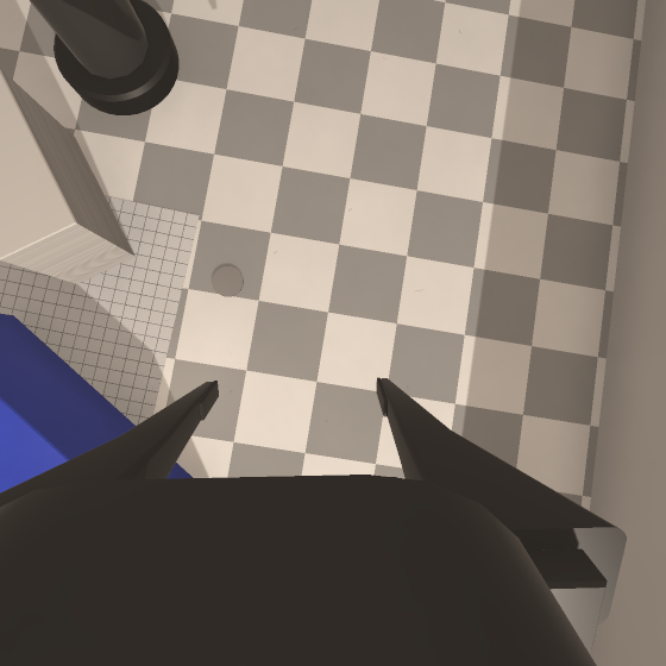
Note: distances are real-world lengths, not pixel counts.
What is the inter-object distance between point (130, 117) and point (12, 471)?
0.900 feet

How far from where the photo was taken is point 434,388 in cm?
31.4

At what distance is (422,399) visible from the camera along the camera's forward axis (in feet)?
1.027

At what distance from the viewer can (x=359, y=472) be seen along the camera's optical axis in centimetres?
30.7

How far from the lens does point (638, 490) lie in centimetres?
27.2

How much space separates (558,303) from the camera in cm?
32.3

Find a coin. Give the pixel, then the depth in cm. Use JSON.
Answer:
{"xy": [227, 281], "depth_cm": 31.0}

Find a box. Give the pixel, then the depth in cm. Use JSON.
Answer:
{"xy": [51, 196], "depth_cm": 23.4}

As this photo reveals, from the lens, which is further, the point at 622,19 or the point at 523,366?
the point at 622,19

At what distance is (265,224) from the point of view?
31.7cm

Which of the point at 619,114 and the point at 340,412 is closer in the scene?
the point at 340,412

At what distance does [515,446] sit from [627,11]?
396 mm

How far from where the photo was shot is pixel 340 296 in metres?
0.316

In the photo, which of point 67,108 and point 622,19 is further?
point 622,19

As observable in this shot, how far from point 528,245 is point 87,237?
1.092 feet

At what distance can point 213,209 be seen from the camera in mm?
316

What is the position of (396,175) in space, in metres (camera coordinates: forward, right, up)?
(0.324, 0.053, 0.132)

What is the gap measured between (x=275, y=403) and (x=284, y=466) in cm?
5.0

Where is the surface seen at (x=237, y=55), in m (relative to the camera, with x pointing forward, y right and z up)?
(0.325, -0.080, 0.233)
